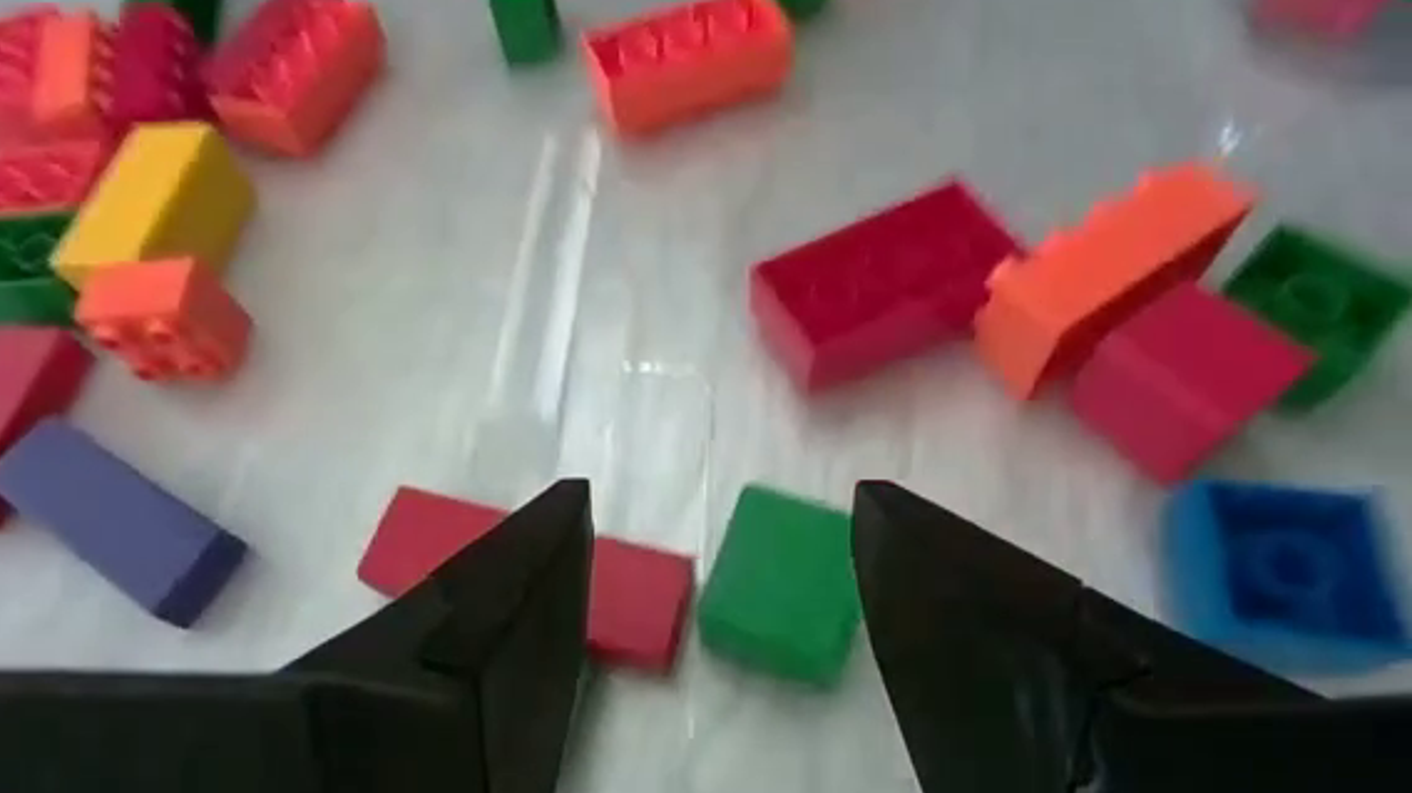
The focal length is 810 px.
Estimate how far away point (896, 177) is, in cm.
25.3
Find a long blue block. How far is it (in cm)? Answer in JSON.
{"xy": [132, 530], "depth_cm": 20.3}
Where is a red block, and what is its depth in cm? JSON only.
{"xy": [1194, 366], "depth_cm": 17.3}
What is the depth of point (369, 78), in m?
0.315
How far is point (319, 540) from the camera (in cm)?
21.1
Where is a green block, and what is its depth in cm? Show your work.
Location: (779, 602)
Edge pixels: (760, 670), (811, 504)
Size in the image = √((811 - 760)² + (670 - 504)²) = 174 px
True size ≈ 3.6 cm
Depth = focal length · true size / size in the image = 810 · 3.6 / 174 = 16.8 cm
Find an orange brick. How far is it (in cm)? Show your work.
Location: (1144, 244)
Edge pixels: (983, 359), (1222, 177)
Size in the image = √((1222 - 983)² + (359 - 177)²) = 300 px
True size ≈ 7.1 cm
Depth = focal length · true size / size in the image = 810 · 7.1 / 300 = 19.2 cm
